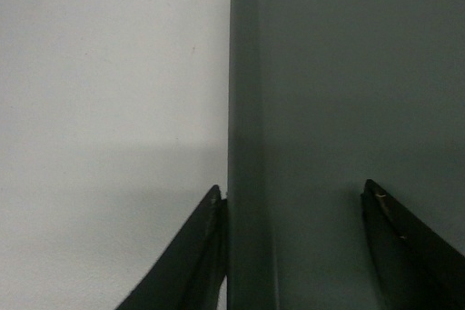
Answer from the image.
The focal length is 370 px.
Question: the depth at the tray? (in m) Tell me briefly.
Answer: About 0.135 m from the camera.

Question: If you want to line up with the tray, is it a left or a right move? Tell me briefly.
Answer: I'd say right.

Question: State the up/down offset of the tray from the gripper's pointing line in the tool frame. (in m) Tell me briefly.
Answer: That's 0.030 m up, gripper frame.

